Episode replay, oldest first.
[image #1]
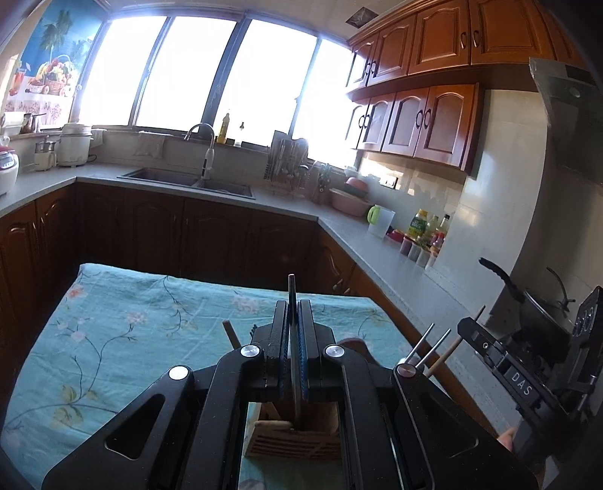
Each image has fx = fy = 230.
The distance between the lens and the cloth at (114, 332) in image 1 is 29.4 cm.
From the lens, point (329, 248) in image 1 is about 108.1 cm away.
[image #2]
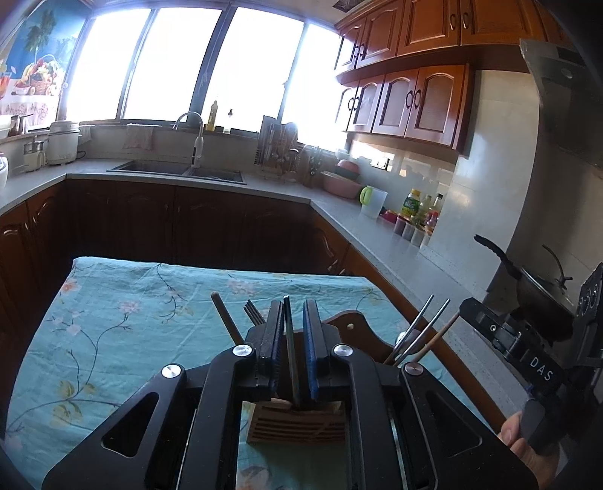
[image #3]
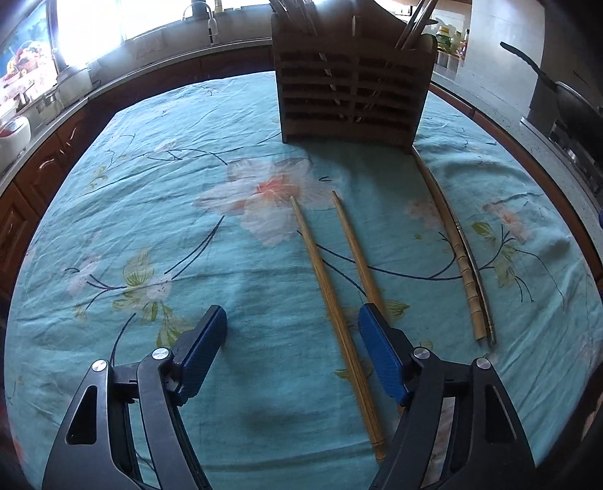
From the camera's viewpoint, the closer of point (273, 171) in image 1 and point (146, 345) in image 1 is point (146, 345) in image 1.
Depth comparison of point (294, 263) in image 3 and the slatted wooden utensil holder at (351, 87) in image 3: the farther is the slatted wooden utensil holder at (351, 87) in image 3.
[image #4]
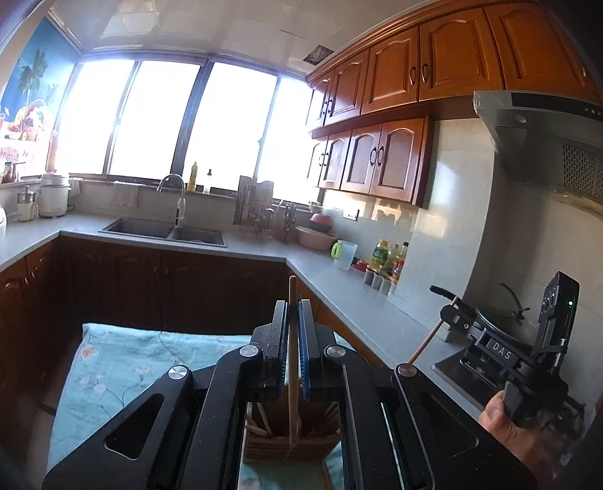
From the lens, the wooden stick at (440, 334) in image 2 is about 17.6 cm away.
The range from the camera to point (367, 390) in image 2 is 5.7 cm.
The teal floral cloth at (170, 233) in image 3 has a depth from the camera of 15.7 cm.
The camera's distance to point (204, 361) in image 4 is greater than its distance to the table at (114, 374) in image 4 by 15.3 cm.
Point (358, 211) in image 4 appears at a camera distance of 168.3 cm.
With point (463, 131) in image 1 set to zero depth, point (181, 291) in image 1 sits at -20.3 cm.
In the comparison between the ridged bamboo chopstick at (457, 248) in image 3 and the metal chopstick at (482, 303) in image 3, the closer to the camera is the metal chopstick.
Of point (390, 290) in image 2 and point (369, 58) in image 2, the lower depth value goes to point (390, 290) in image 2.
